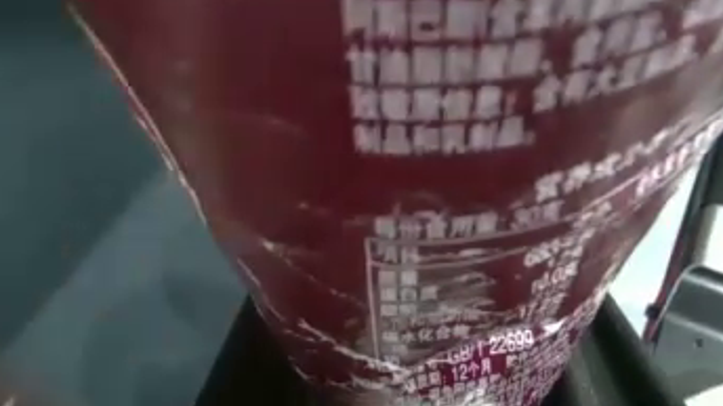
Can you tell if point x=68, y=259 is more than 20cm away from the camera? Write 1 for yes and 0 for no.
1
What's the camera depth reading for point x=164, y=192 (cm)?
~33.6cm
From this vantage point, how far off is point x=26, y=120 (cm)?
~36.2cm
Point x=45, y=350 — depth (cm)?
~28.6cm
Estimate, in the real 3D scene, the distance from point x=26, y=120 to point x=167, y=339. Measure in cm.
~15.4cm
